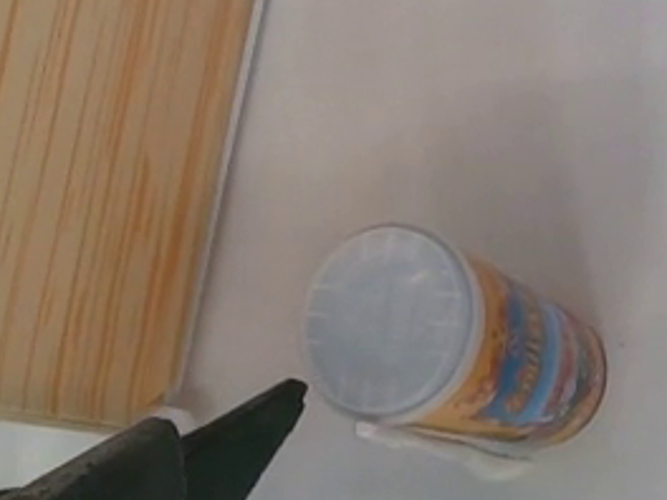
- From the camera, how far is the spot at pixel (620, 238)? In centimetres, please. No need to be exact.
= 43
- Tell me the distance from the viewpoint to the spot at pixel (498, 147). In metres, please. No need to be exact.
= 0.47
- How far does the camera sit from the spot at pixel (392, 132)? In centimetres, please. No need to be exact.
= 51
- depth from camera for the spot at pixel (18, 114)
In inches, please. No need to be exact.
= 17
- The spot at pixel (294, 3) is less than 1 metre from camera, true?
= yes
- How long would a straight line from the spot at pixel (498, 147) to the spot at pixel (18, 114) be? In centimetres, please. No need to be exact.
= 21
